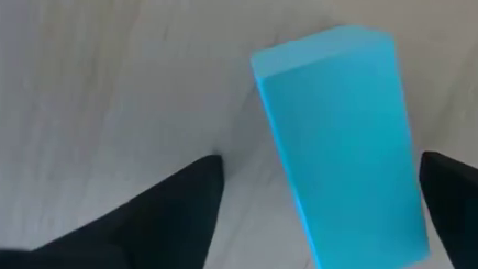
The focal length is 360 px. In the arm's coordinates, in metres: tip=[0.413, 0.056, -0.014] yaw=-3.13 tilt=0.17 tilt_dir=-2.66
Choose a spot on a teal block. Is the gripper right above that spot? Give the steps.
Teal block: pixel (326, 75)
Spot straight below the gripper: (321, 172)
Offset right in the picture ~ -0.008 m
Offset up in the picture ~ 0.035 m
Picture right, in the arm's axes = (cos(yaw), sin(yaw)) = (cos(-3.13), sin(-3.13)) = (-1.000, -0.012)
Picture up, in the arm's axes = (-sin(yaw), cos(yaw)) = (0.012, -1.000)
Move = offset right * picture right + offset up * picture up = -0.008 * (-1.000, -0.012) + 0.035 * (0.012, -1.000) = (0.008, -0.035) m
Goal = tip + move = (0.413, 0.056) + (0.008, -0.035) = (0.421, 0.021) m
Distance to move = sqrt(0.008**2 + (-0.035)**2) = 0.036 m
Lined up (within 0.02 m)? 0.036 >= 0.02, so no
